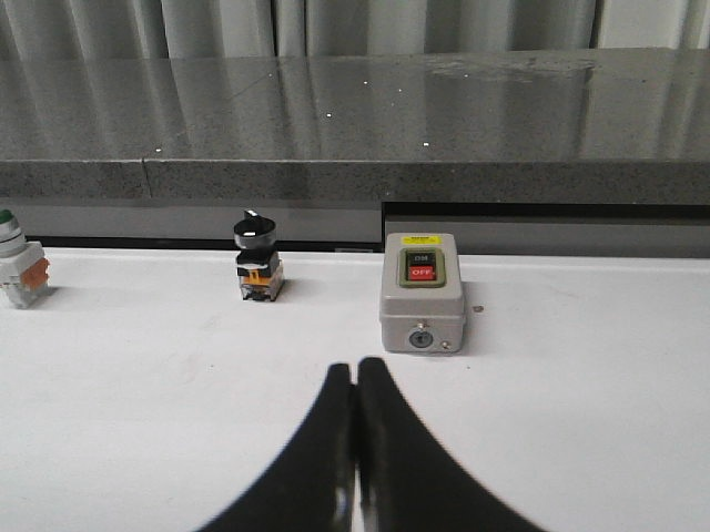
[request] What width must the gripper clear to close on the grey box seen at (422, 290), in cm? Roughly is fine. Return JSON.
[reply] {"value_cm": 6}
